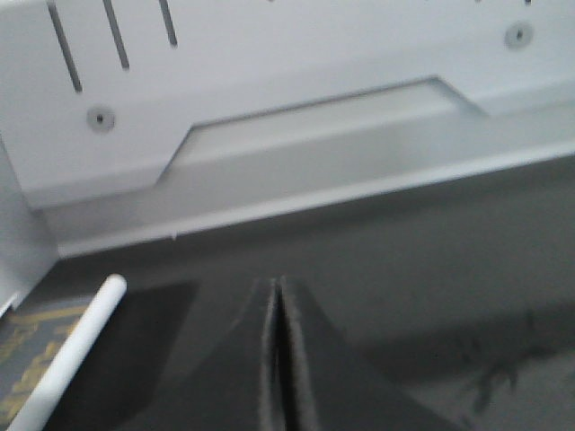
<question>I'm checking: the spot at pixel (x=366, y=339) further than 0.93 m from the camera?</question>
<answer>Nope.</answer>
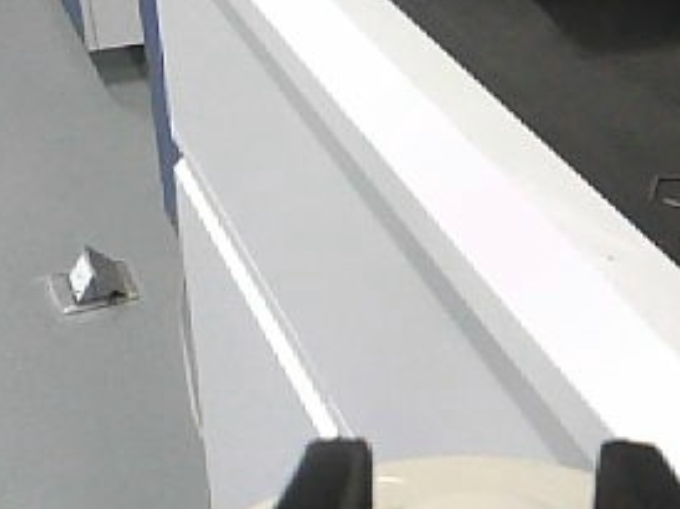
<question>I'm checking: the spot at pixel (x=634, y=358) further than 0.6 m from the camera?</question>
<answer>Nope.</answer>
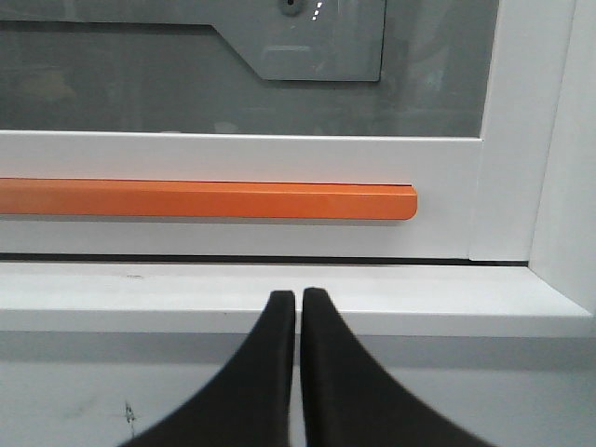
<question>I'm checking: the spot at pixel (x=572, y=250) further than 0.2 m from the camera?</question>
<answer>Yep.</answer>
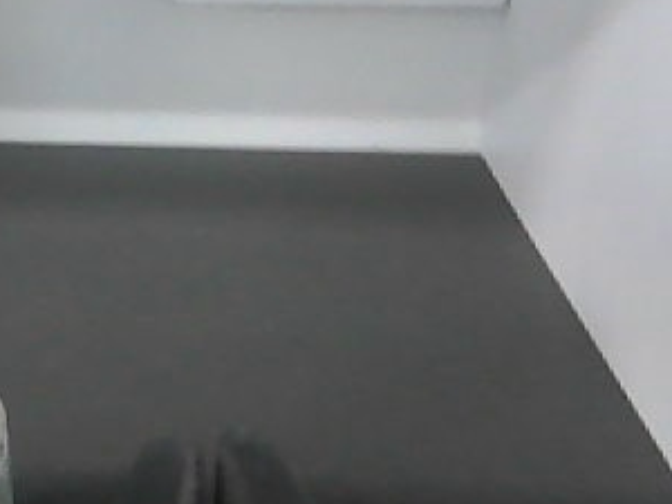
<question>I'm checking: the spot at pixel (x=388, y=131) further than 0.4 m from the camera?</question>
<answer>Yep.</answer>
